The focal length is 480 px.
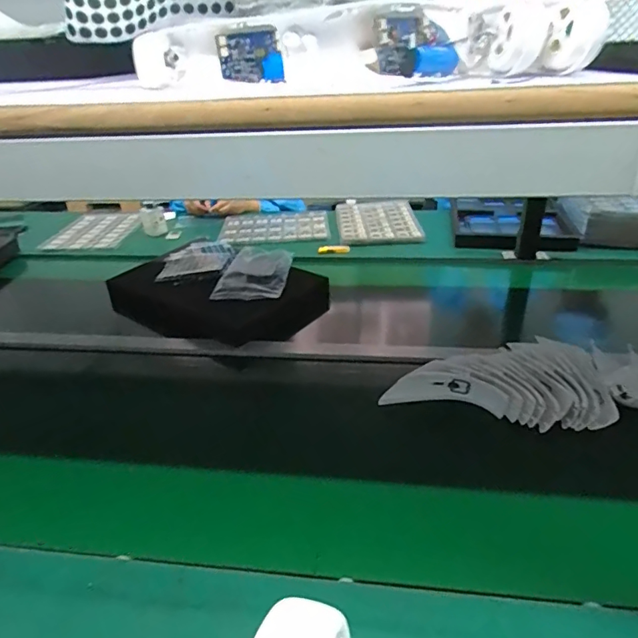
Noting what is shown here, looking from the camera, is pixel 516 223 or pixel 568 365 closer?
pixel 568 365

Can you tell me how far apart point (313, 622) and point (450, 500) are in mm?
324

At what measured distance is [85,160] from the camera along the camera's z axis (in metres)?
0.328

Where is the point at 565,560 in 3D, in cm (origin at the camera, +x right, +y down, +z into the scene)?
(25.9, 25.5, 50.9)

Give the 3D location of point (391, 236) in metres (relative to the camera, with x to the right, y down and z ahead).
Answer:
(0.211, -0.240, 1.405)

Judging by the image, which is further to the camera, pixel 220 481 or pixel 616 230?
pixel 616 230

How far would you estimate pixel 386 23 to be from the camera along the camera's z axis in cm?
32.1

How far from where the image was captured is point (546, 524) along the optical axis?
1.774ft

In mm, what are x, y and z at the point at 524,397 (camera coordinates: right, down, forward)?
(302, 115, 710)

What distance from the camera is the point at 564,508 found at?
0.547 metres

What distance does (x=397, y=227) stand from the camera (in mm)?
1459

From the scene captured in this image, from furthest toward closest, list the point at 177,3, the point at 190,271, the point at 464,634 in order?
the point at 190,271 → the point at 177,3 → the point at 464,634

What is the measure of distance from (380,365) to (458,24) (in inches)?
22.23

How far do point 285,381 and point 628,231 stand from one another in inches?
40.85

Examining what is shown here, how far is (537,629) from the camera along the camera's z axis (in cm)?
45.0

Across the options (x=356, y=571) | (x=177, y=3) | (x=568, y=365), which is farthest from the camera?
(x=177, y=3)

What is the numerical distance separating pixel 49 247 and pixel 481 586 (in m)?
1.430

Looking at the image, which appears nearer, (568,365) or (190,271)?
(568,365)

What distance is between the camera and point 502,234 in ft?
4.469

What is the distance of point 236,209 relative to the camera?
1.654 m

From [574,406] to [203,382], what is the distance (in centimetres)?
62.1

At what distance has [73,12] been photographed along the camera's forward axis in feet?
2.579

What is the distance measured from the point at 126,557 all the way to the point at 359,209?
129.5 cm
